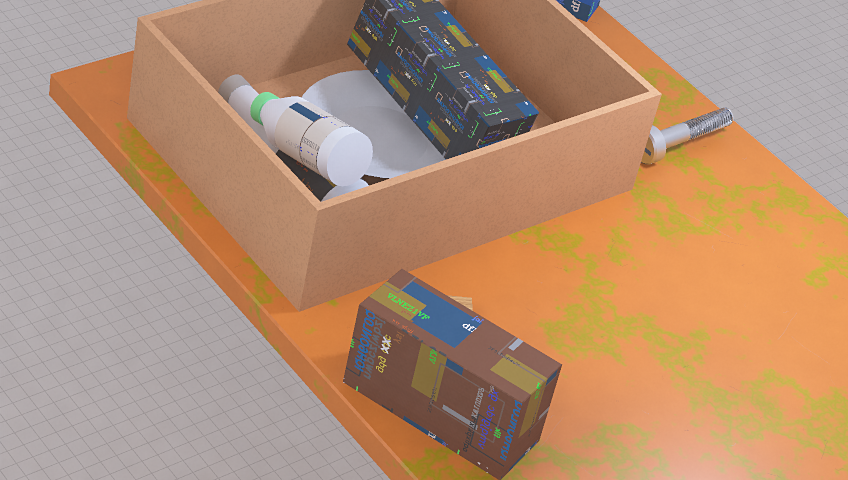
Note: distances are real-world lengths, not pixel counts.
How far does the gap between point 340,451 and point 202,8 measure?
0.98 meters

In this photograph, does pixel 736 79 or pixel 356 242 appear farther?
pixel 736 79

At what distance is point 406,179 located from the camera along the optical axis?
75.43 inches

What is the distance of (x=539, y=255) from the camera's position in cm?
205.7

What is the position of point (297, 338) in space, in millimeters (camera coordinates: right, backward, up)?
(-111, -1915, -86)

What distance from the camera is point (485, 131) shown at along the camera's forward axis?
2.05m

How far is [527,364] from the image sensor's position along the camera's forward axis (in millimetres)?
1803

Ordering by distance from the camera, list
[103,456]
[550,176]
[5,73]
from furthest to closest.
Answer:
1. [5,73]
2. [103,456]
3. [550,176]

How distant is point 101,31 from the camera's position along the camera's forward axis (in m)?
3.49

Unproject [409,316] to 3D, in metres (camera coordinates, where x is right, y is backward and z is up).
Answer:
(-0.012, -1.822, -0.064)

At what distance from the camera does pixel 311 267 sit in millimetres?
1910

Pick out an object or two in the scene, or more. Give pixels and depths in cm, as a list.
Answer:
- bolt [684, 133]: 219.9 cm
- bottle [314, 137]: 194.2 cm

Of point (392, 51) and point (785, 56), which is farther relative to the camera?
point (785, 56)

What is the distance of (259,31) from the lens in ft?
6.98

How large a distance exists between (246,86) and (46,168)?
3.894 ft

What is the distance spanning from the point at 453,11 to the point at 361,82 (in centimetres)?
16.9

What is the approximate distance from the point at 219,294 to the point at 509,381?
134.4 centimetres

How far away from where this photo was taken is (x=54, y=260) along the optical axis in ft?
10.08
